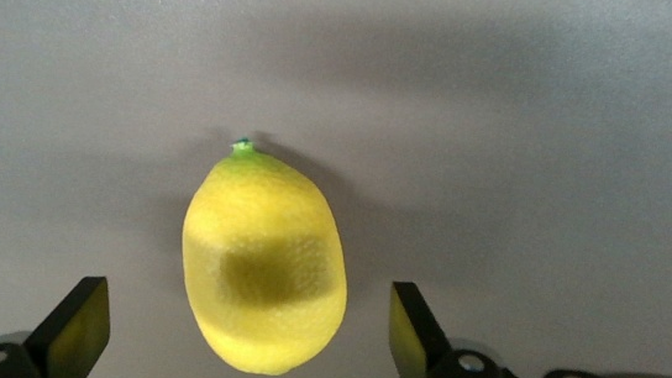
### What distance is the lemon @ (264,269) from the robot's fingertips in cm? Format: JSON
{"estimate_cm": 1.4}

